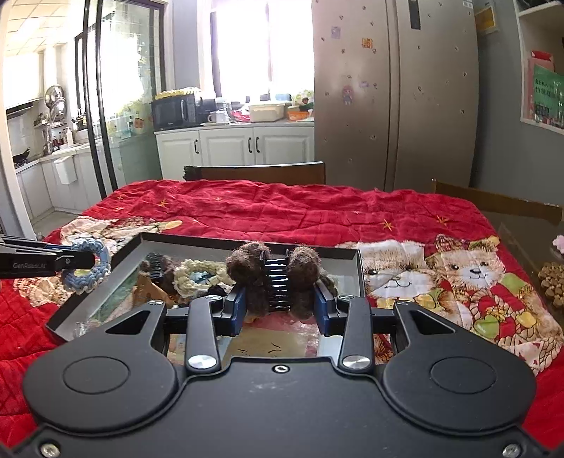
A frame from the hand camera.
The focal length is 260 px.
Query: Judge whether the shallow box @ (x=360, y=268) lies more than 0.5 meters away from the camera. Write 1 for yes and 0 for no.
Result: 0
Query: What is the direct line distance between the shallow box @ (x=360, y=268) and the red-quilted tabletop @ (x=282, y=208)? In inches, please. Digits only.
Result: 9.5
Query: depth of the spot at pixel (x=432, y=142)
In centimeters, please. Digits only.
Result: 114.9
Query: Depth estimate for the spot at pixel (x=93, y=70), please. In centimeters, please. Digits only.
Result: 125.0
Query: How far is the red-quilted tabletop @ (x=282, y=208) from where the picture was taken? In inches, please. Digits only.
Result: 19.2
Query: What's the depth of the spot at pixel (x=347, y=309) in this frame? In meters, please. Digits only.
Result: 0.100
